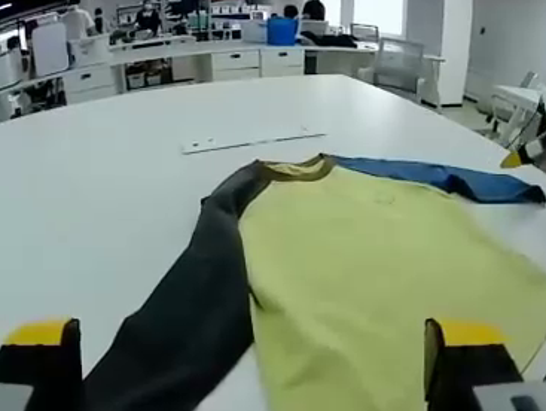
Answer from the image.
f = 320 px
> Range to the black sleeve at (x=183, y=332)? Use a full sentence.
Measured from the camera, the black sleeve at (x=183, y=332) is 0.245 m away.
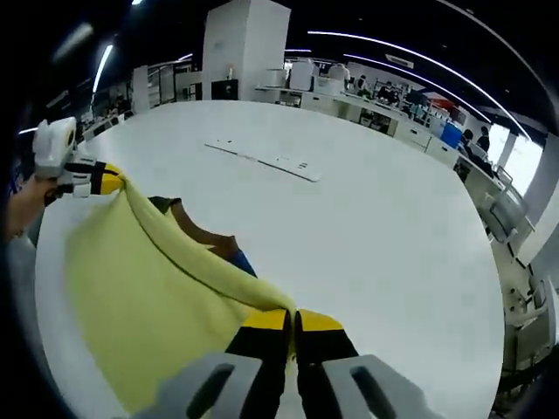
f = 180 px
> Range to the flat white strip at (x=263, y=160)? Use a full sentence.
Measured from the camera, the flat white strip at (x=263, y=160) is 0.335 m away.
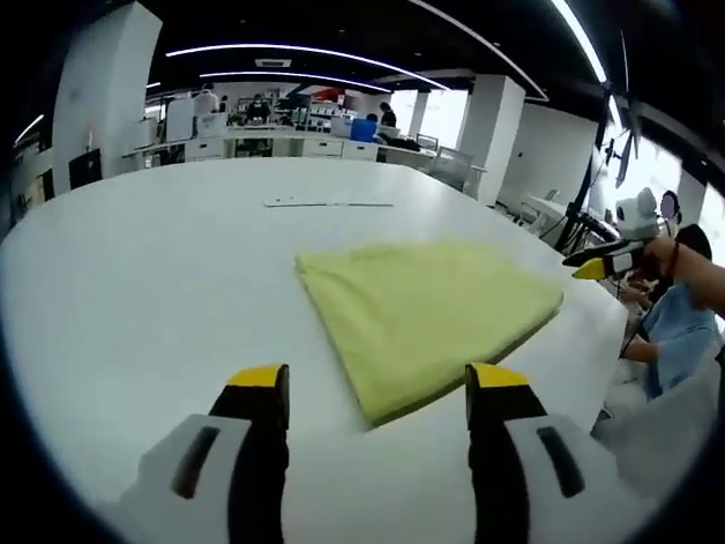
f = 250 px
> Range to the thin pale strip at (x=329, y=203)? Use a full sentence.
Measured from the camera, the thin pale strip at (x=329, y=203) is 0.502 m away.
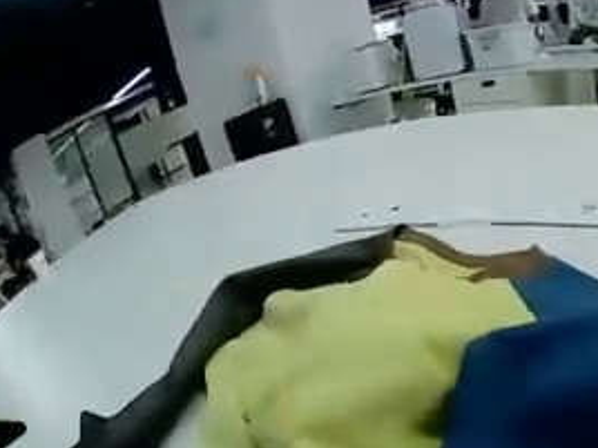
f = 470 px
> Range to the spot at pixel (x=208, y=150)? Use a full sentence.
Measured from the camera, the spot at pixel (x=208, y=150) is 3.350 m away.
